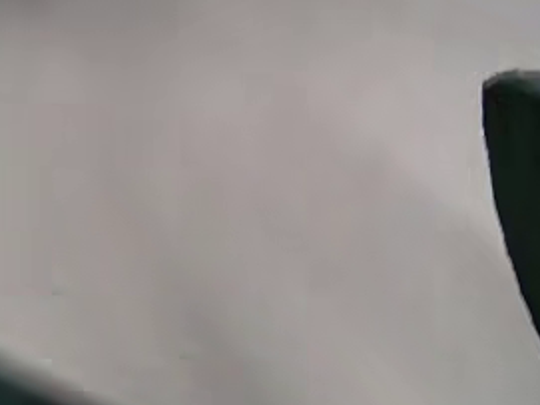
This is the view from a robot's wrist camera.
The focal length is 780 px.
> If I'm looking through this camera, how far away is point (493, 90)? Measure in centimeters.
Approximately 10.0 centimeters
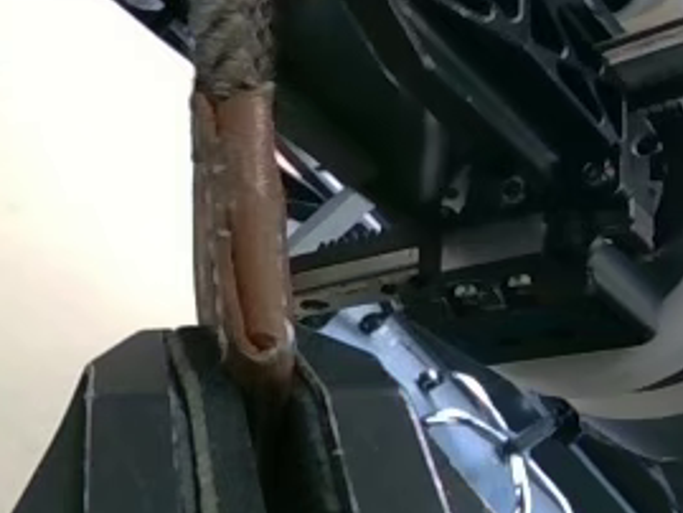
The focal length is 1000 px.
> If I'm looking through this camera, how far away is point (468, 506)? Measure in centimeters.
Approximately 6.8 centimeters
